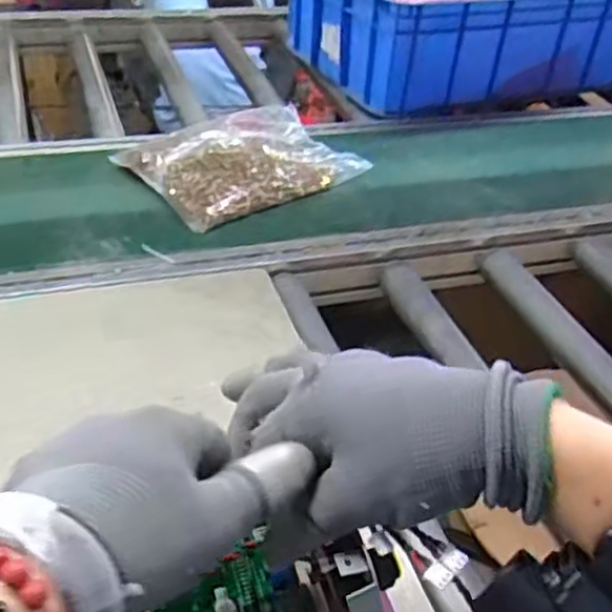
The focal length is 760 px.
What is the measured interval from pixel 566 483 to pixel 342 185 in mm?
834

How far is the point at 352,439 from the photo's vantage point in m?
0.315

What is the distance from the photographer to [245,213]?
989 mm

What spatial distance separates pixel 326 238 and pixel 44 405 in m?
0.419

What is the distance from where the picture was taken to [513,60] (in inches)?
53.19

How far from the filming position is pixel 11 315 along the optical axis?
812mm

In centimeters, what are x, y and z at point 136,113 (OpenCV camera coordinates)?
(-57.8, -65.7, 259.4)

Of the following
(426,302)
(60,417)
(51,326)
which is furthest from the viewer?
(426,302)

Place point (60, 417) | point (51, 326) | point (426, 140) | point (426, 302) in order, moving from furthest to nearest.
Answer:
point (426, 140) → point (426, 302) → point (51, 326) → point (60, 417)

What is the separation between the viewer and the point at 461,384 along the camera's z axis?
0.992 feet

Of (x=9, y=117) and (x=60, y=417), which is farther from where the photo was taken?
(x=9, y=117)

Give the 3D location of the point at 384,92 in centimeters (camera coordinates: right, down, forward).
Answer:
(13.4, -36.7, 130.4)

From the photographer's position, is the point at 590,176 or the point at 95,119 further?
the point at 95,119

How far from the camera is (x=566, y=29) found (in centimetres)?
136.4

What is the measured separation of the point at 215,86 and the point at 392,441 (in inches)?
81.47

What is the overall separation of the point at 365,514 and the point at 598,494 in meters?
0.092

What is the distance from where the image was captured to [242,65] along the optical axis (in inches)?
58.92

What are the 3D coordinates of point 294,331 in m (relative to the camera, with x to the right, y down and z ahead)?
(-0.012, 0.028, 0.820)

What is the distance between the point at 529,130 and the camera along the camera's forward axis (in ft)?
4.315

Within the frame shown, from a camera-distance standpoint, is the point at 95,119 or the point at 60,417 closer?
the point at 60,417

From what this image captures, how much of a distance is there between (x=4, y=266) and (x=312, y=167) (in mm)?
435

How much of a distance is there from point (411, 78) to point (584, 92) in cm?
42.2

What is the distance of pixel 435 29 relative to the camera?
48.47 inches
